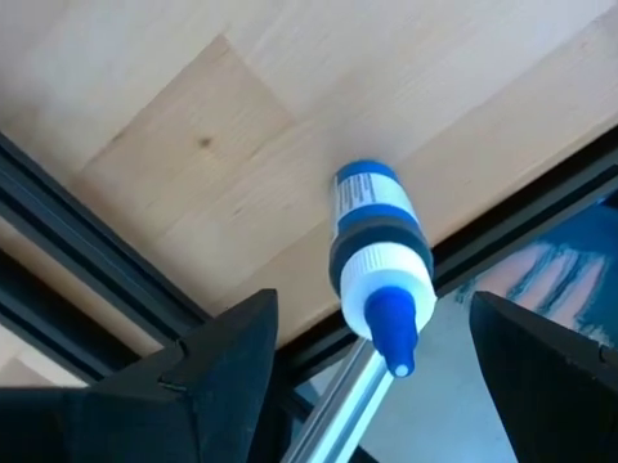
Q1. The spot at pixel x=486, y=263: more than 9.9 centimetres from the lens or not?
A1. Yes.

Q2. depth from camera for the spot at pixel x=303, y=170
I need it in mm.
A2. 200 millimetres.

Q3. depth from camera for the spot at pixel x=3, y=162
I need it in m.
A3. 0.191 metres.

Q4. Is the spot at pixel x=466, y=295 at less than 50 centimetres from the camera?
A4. Yes.

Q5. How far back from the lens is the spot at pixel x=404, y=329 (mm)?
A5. 105 millimetres.

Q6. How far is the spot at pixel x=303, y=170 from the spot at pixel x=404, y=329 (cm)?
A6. 11.3 centimetres.

